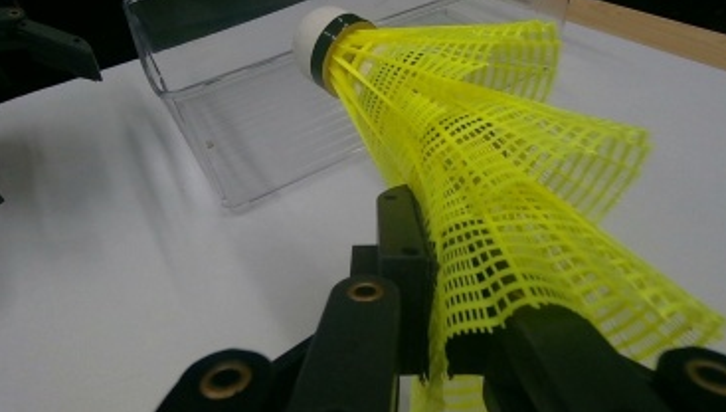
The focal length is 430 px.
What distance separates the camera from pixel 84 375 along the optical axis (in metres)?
0.19

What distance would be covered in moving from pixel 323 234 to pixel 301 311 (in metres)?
0.04

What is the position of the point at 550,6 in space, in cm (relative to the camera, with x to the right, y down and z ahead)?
(11.9, -12.6, 26.2)

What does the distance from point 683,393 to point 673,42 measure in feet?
1.31

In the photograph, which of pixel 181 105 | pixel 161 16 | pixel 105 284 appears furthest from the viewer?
pixel 161 16

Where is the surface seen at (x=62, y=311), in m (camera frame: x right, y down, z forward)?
(-0.143, 0.051, 0.213)

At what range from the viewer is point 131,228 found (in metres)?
0.25

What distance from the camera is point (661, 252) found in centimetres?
18.8

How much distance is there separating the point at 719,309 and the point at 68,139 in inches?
15.81

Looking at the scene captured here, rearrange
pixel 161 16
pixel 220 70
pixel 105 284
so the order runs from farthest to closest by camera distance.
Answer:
pixel 220 70, pixel 161 16, pixel 105 284

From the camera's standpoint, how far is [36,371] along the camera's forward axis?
0.631 ft

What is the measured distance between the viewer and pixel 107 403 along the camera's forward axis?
17.7 centimetres

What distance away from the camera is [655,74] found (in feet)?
0.93

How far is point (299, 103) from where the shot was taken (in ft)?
0.72

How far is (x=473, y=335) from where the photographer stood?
0.07 m

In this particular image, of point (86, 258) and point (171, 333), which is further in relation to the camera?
point (86, 258)

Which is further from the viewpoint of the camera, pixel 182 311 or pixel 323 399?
pixel 182 311

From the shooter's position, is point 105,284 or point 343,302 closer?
point 343,302

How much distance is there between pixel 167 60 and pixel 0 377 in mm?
220

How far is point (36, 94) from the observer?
0.38 metres

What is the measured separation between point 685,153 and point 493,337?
23.1 centimetres

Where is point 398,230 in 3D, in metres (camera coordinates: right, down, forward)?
(0.007, 0.005, 0.085)

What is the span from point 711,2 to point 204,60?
1.75 m
